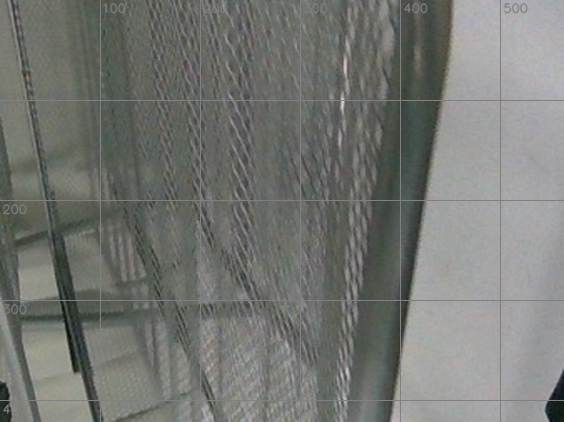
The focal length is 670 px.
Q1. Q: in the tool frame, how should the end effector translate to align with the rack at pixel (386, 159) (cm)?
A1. The move is 1.6 centimetres right and 3.5 centimetres up.

